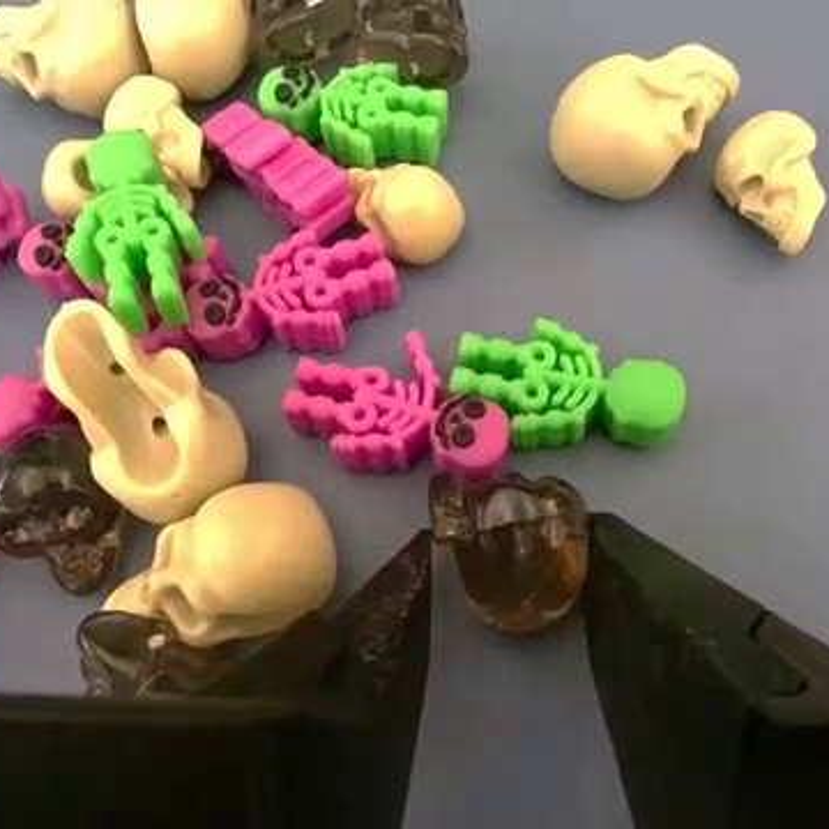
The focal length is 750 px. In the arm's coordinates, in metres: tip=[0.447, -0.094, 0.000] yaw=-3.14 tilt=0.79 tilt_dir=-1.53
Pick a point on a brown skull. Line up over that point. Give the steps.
Brown skull: pixel (514, 549)
Spot straight below the gripper: (485, 552)
Offset right in the image ~ 0.003 m
Offset up in the image ~ -0.003 m
Image right, in the arm's axes = (cos(yaw), sin(yaw)) = (cos(-3.14), sin(-3.14)) = (-1.000, -0.002)
Image up, in the arm's axes = (-sin(yaw), cos(yaw)) = (0.002, -1.000)
Move = offset right * image right + offset up * image up = 0.003 * (-1.000, -0.002) + (-0.003) * (0.002, -1.000) = (-0.003, 0.003) m
Target = tip + move = (0.447, -0.094) + (-0.003, 0.003) = (0.444, -0.091) m
Length of the move = sqrt((-0.003)**2 + 0.003**2) = 0.004 m
Lined up already (within 0.02 m)? 0.004 < 0.02, so yes
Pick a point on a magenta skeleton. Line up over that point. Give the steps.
Magenta skeleton: pixel (376, 411)
Spot straight below the gripper: (485, 552)
Offset right in the image ~ -0.016 m
Offset up in the image ~ 0.020 m
Image right, in the arm's axes = (cos(yaw), sin(yaw)) = (cos(-3.14), sin(-3.14)) = (-1.000, -0.002)
Image up, in the arm's axes = (-sin(yaw), cos(yaw)) = (0.002, -1.000)
Move = offset right * image right + offset up * image up = -0.016 * (-1.000, -0.002) + 0.020 * (0.002, -1.000) = (0.016, -0.020) m
Target = tip + move = (0.447, -0.094) + (0.016, -0.020) = (0.463, -0.114) m
Length of the move = sqrt(0.016**2 + (-0.020)**2) = 0.026 m
Lined up already (within 0.02 m)? 0.026 >= 0.02, so no
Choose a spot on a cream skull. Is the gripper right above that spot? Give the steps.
Cream skull: pixel (231, 565)
Spot straight below the gripper: (485, 552)
Offset right in the image ~ -0.034 m
Offset up in the image ~ -0.005 m
Image right, in the arm's axes = (cos(yaw), sin(yaw)) = (cos(-3.14), sin(-3.14)) = (-1.000, -0.002)
Image up, in the arm's axes = (-sin(yaw), cos(yaw)) = (0.002, -1.000)
Move = offset right * image right + offset up * image up = -0.034 * (-1.000, -0.002) + (-0.005) * (0.002, -1.000) = (0.034, 0.005) m
Target = tip + move = (0.447, -0.094) + (0.034, 0.005) = (0.481, -0.089) m
Length of the move = sqrt(0.034**2 + 0.005**2) = 0.034 m
Lined up (within 0.02 m)? 0.034 >= 0.02, so no
